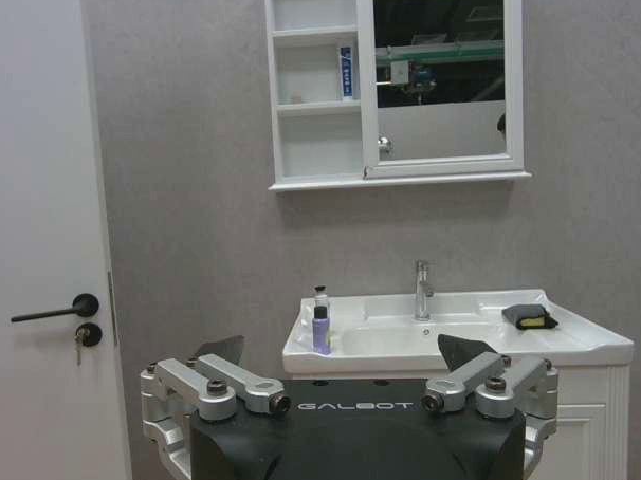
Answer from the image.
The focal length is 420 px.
Q1. Need depth of pixel <80, 410> from the camera.
[A] 3.19 m
[B] 1.35 m
[C] 2.08 m
[D] 0.88 m
A1. D

Q2. Tell me how far into the scene pixel <179, 196> sits, measured from the camera.
[A] 2.44 m
[B] 1.42 m
A2. B

Q3. Pixel <271, 273> — depth?
[A] 0.93 m
[B] 2.19 m
[C] 1.42 m
A3. C

Q4. Work out how far pixel <464, 319> is from the camera's viewpoint.
[A] 0.85 m
[B] 1.31 m
A4. B

